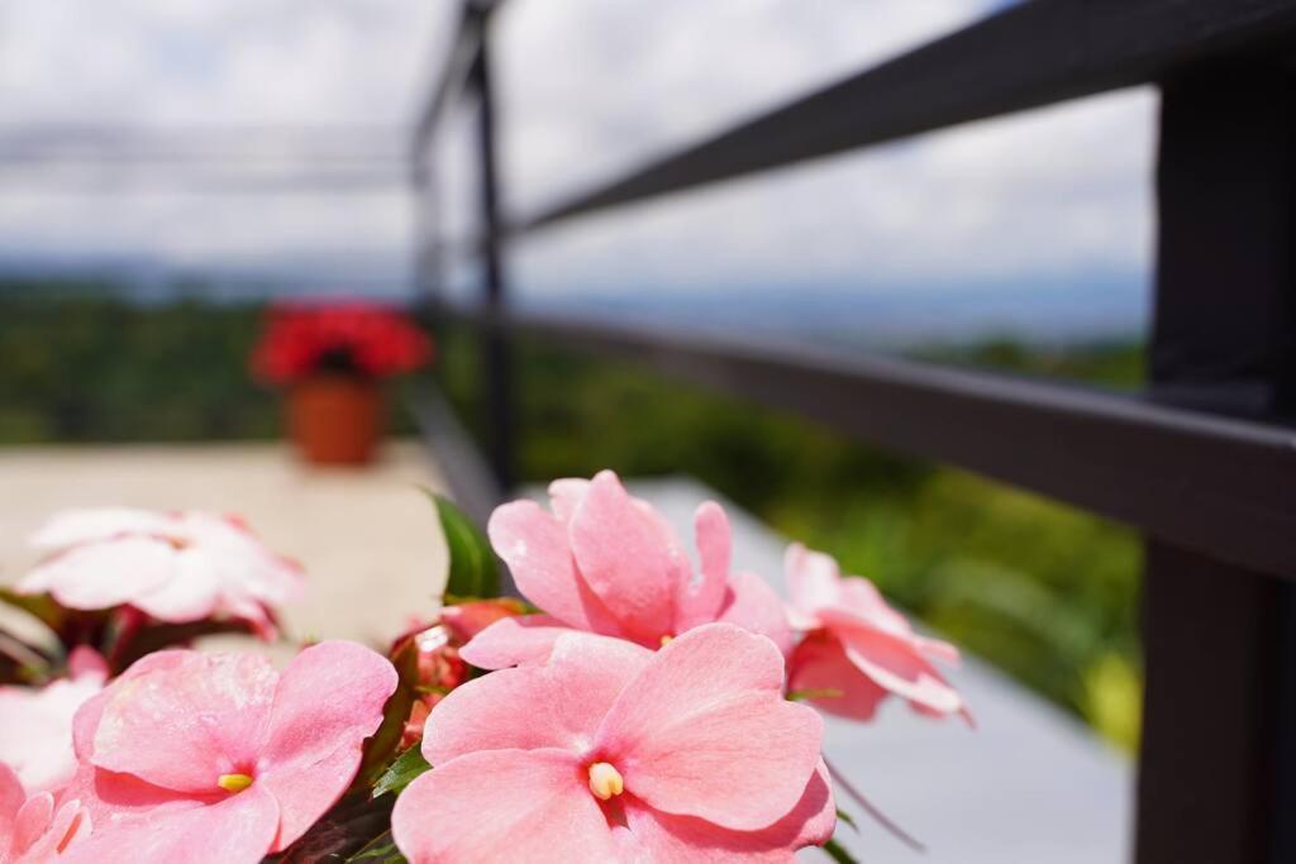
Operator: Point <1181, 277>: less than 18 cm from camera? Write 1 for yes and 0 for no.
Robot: 0
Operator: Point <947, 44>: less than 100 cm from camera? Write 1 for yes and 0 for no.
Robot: 1
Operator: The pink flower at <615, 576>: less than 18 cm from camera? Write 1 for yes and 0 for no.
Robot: 0
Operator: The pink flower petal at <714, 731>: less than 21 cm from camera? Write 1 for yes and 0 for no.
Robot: 0
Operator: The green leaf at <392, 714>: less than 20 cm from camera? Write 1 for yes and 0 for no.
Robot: 0
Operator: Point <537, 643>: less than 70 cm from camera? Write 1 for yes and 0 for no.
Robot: 1
